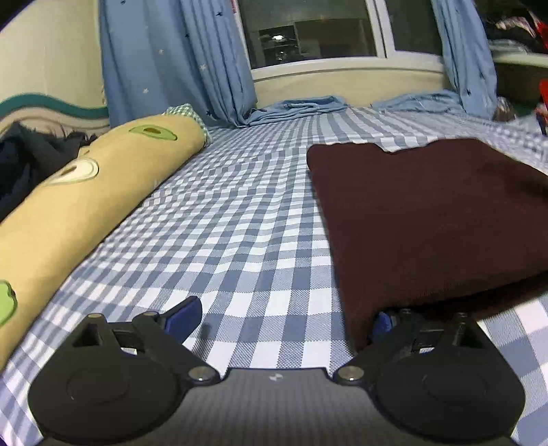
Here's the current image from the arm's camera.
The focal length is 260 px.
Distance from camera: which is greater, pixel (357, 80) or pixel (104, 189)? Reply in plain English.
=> Between pixel (357, 80) and pixel (104, 189), the object deeper in the scene is pixel (357, 80).
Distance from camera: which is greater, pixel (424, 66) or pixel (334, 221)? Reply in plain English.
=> Between pixel (424, 66) and pixel (334, 221), the object deeper in the scene is pixel (424, 66).
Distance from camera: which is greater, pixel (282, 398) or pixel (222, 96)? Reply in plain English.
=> Between pixel (282, 398) and pixel (222, 96), the object deeper in the scene is pixel (222, 96).
